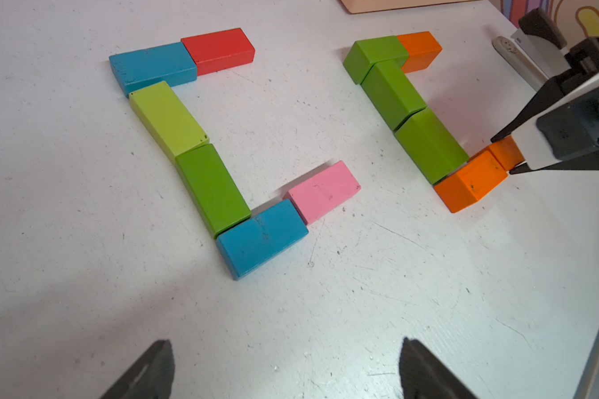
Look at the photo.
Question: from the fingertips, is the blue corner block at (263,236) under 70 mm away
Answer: no

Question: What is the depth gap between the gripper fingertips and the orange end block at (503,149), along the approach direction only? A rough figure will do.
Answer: about 216 mm

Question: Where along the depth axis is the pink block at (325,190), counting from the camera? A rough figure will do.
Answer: about 235 mm

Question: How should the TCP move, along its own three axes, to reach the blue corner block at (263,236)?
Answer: 14 mm to the left; 31 mm down; 106 mm forward

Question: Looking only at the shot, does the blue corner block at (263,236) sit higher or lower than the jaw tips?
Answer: higher

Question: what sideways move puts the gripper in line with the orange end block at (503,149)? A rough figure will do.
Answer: 216 mm to the right

